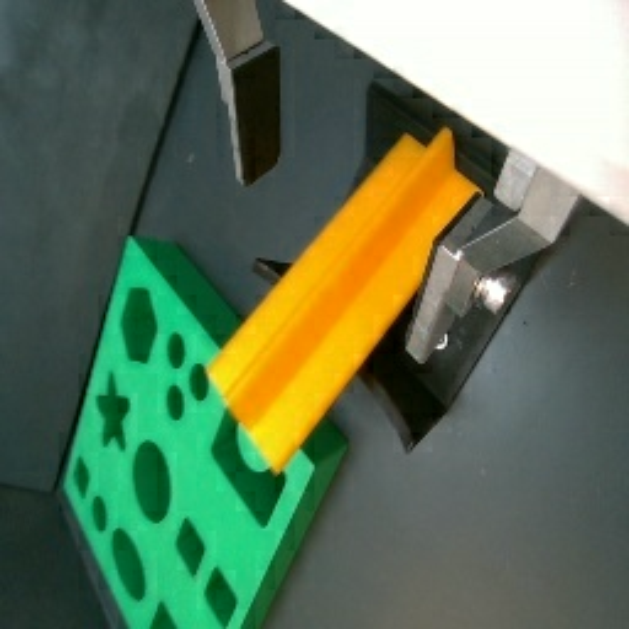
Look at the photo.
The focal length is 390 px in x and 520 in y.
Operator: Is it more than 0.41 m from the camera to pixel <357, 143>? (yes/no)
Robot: no
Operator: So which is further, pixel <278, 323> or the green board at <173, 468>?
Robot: green board at <173, 468>
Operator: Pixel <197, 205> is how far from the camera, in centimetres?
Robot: 36.5
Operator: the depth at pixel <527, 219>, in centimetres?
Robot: 9.6
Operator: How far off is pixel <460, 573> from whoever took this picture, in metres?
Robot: 0.242
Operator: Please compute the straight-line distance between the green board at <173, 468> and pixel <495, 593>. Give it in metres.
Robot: 0.241
